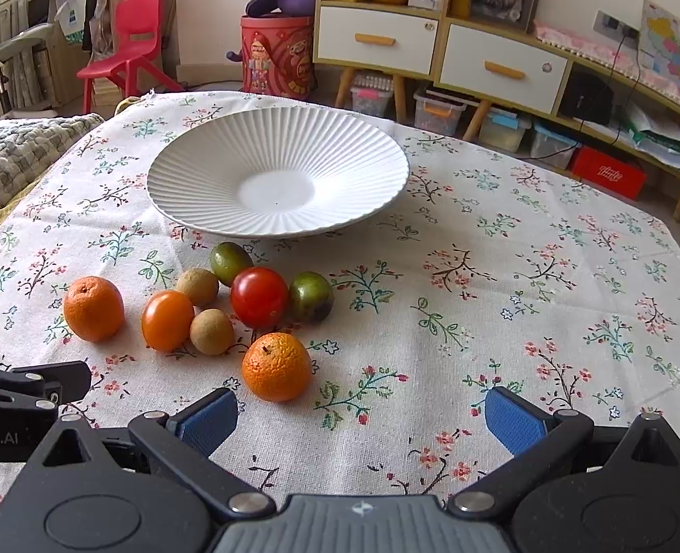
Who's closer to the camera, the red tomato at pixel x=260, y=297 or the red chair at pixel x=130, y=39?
The red tomato
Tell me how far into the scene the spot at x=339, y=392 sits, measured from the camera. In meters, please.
Roughly 0.20 meters
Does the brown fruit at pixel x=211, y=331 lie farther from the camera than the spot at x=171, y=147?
No
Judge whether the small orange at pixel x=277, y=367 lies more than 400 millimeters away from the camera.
No
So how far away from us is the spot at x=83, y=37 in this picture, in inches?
Roughly 45 inches
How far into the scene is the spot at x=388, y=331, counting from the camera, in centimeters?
Roughly 23 centimeters
